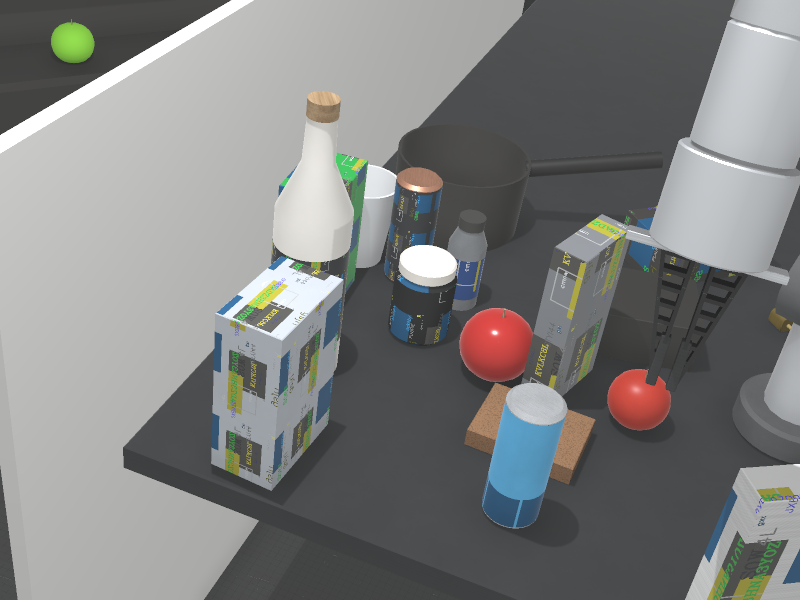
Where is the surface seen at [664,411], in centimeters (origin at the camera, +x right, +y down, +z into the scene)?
(26.6, 11.2, 107.4)

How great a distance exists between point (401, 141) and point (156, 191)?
346 millimetres

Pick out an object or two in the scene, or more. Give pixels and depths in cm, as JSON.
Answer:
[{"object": "pot", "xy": [493, 167], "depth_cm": 143.4}, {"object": "box", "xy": [274, 370], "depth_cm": 89.1}]

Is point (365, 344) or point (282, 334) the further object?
point (365, 344)

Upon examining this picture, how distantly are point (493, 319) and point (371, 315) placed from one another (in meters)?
0.165

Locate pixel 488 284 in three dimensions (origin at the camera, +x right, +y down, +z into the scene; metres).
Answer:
(0.107, -0.019, 1.288)

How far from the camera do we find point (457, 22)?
209.4 cm

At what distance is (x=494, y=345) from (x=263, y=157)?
47.3 cm

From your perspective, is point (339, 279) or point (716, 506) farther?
point (716, 506)

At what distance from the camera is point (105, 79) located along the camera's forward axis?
40.00 inches

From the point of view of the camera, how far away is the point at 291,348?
894mm

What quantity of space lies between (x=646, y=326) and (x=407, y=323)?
26.1cm

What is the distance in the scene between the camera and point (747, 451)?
109.5 cm

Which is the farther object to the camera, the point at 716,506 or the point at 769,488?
the point at 716,506

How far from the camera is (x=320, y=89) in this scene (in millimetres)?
1514

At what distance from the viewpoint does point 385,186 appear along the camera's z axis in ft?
4.199

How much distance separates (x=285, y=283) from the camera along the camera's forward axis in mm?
935

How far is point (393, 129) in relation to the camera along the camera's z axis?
190.9 cm
